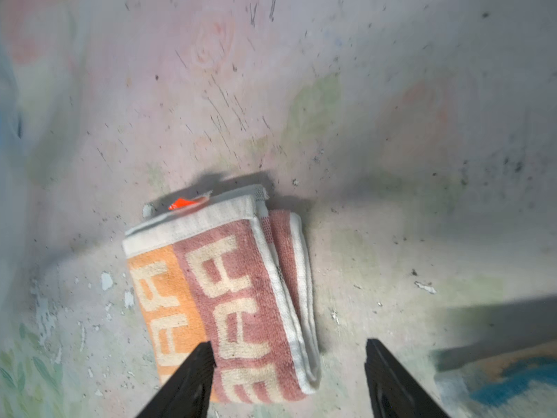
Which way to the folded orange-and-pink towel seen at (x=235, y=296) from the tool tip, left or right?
Relative to the gripper, the folded orange-and-pink towel seen at (x=235, y=296) is on the left.
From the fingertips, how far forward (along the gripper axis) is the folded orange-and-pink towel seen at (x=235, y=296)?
Ignoring sideways offset, the folded orange-and-pink towel seen at (x=235, y=296) is ahead of the fingertips along the gripper's axis by 0.058 metres.
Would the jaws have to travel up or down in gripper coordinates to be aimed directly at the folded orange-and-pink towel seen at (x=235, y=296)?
In the gripper's own frame, pointing straight at the folded orange-and-pink towel seen at (x=235, y=296) requires the gripper to move down.
